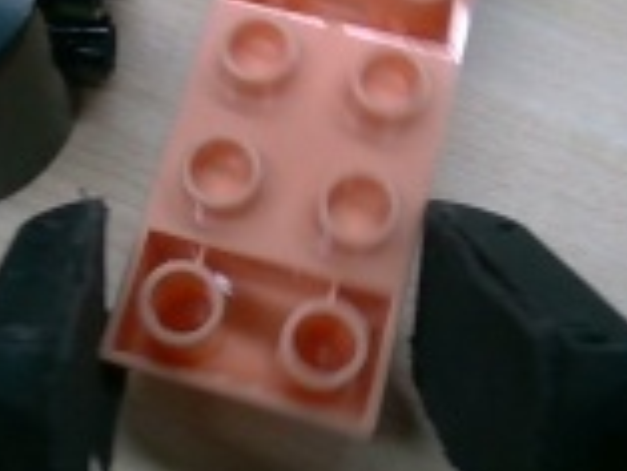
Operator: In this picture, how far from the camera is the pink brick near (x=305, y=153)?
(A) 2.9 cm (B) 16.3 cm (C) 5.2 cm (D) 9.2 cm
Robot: D
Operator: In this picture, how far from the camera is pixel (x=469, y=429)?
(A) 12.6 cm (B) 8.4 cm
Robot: B
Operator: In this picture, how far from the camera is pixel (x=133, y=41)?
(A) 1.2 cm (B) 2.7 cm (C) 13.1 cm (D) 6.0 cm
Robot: C
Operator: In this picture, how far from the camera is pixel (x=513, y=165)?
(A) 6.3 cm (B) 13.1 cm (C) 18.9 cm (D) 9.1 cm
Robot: B
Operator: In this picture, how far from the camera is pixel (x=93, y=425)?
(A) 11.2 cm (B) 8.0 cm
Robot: B
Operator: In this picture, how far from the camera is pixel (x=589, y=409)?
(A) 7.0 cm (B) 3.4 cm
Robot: A
